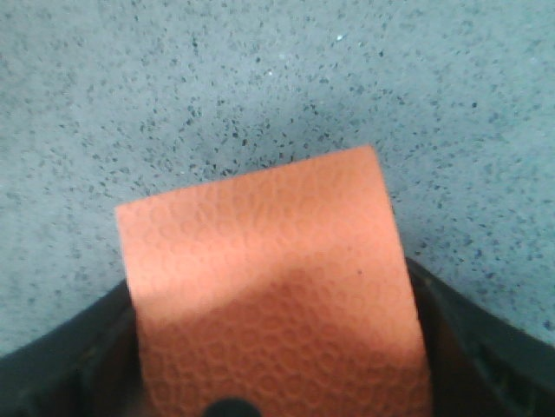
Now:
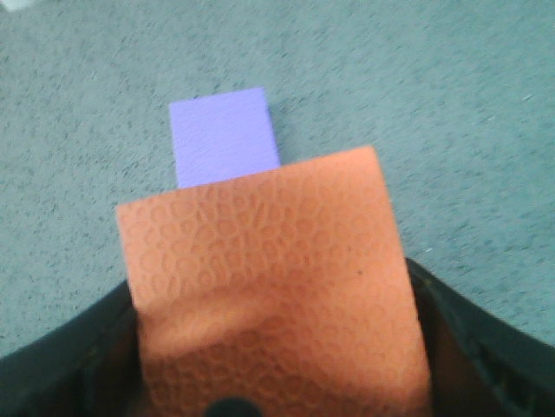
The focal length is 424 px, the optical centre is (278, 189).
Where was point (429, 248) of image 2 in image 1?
hidden
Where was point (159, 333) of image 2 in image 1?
moved
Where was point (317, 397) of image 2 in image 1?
moved
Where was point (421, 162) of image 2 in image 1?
[138, 152]
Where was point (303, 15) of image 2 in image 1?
out of view
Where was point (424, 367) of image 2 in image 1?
moved
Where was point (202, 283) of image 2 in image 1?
moved
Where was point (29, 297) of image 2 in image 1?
out of view
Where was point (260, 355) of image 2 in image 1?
moved
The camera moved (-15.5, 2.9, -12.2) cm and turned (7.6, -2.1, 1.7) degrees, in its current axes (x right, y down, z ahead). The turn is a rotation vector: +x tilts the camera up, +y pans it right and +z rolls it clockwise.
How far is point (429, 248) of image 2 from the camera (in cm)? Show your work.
Same point in image 1: hidden, so can't triangulate
Depth ≈ 28.2 cm
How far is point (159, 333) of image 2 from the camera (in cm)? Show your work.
Same point in image 1: it moved, so can't triangulate
Depth ≈ 8.7 cm
